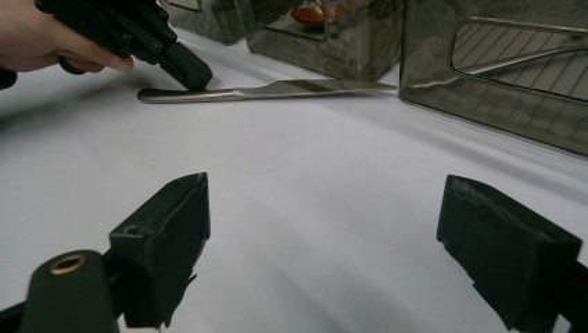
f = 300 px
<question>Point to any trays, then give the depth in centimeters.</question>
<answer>486,89, 16.6 cm</answer>
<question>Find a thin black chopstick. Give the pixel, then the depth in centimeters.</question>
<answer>I don't see a thin black chopstick.</answer>
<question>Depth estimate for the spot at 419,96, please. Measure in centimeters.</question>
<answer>Maybe 19.9 cm.</answer>
